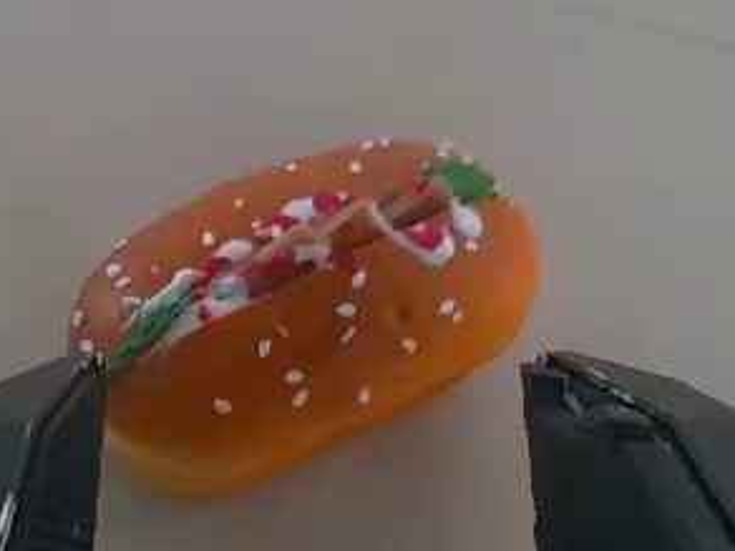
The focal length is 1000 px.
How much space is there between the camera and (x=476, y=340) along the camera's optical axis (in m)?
0.152

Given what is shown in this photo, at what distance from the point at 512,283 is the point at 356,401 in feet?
0.106

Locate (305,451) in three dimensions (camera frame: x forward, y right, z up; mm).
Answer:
(140, -9, -25)

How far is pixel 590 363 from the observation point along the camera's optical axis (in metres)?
0.095

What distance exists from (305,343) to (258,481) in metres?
0.021

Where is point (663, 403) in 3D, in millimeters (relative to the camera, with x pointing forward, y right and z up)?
(82, 23, -10)

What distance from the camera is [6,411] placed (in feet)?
0.246

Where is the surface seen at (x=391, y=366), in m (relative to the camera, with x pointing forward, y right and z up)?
(0.144, 0.003, -0.013)

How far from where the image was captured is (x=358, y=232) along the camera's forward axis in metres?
0.149

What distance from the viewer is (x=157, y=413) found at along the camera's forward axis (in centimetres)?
13.3

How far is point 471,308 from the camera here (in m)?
0.151

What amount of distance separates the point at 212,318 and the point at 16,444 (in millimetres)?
69

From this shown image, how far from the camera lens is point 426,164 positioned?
0.531 feet

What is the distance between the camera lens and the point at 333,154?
165 millimetres

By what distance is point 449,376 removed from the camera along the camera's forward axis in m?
0.150

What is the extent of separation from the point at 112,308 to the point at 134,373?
0.014 metres
